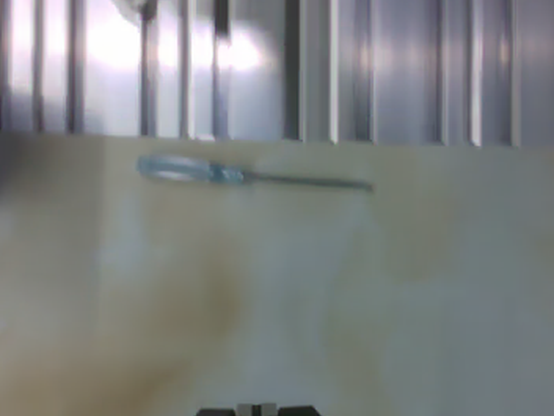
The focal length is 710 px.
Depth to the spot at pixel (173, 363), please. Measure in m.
0.377

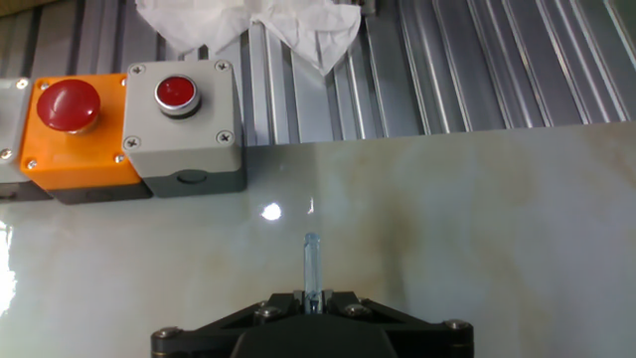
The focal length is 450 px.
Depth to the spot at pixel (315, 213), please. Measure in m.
0.375

